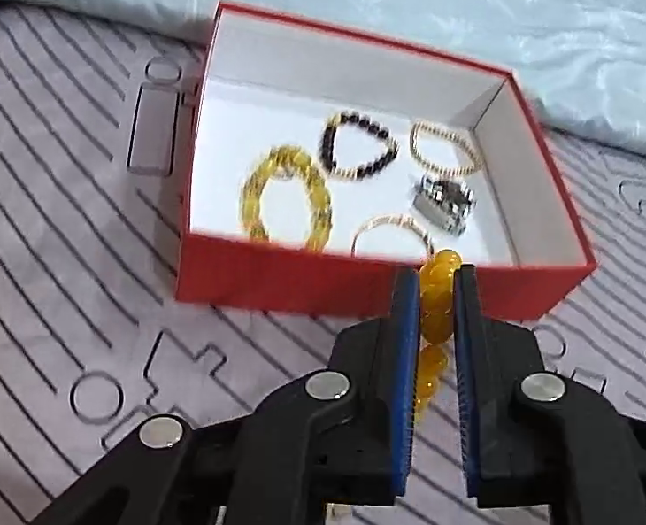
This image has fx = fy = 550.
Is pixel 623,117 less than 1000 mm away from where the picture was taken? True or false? true
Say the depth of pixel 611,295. 14.6 in
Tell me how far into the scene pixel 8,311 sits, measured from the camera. 9.6 in
